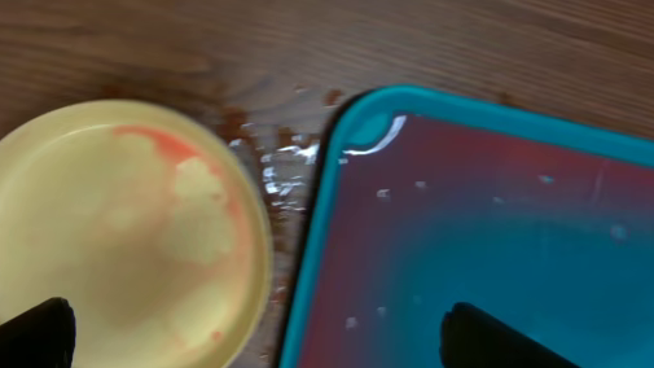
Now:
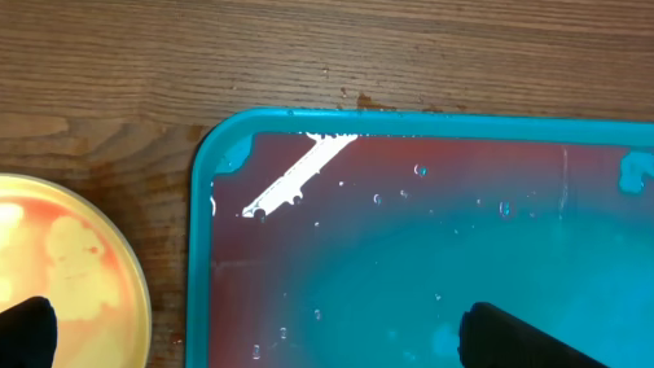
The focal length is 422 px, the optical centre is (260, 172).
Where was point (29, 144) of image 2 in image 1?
[167, 78]
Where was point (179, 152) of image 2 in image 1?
[315, 114]
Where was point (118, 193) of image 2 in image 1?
[247, 145]
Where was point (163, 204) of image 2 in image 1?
[290, 163]
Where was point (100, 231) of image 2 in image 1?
[227, 179]
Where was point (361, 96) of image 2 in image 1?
[504, 93]
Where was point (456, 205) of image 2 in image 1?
[572, 219]
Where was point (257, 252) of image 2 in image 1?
[372, 228]
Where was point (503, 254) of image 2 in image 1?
[606, 276]
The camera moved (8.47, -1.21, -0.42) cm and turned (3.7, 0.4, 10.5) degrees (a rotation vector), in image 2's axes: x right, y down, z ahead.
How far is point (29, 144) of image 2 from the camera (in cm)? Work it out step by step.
Same point in image 1: (167, 78)
Lens distortion: small
Corrected for the turn = (167, 78) rotated by (-3.7, -0.4, -10.5) degrees = (152, 124)
Shift in x = 152 - 29 = 123 px
Pixels from centre = 152 - 260 = -108 px
Depth = (focal length * move right - pixels from centre * move ahead) / shift = (422 * 8.47 - (-108) * (-0.42)) / 123 = (3574.34 - 45.36) / 123 = 3528.98 / 123 = 28.7 cm
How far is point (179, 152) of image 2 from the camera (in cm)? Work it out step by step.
Same point in image 1: (315, 114)
Lens distortion: small
Corrected for the turn = (315, 114) rotated by (-3.7, -0.4, -10.5) degrees = (303, 133)
Shift in x = 303 - 179 = 124 px
Pixels from centre = 303 - 260 = 43 px
Depth = (focal length * move right - pixels from centre * move ahead) / shift = (422 * 8.47 - 43 * (-0.42)) / 124 = (3574.34 - (-18.06)) / 124 = 3592.4 / 124 = 29.0 cm
